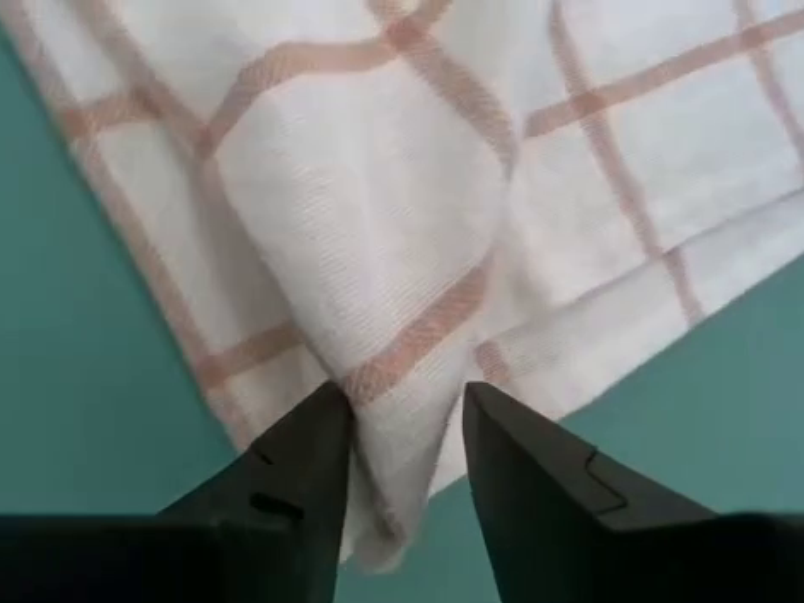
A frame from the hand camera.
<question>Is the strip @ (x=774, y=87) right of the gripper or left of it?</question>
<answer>right</answer>
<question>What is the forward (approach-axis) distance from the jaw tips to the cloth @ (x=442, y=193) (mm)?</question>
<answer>20</answer>
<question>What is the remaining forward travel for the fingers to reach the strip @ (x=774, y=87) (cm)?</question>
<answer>7.3</answer>
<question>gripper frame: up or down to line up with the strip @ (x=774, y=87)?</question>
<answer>up</answer>
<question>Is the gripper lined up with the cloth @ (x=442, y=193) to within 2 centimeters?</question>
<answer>No.</answer>
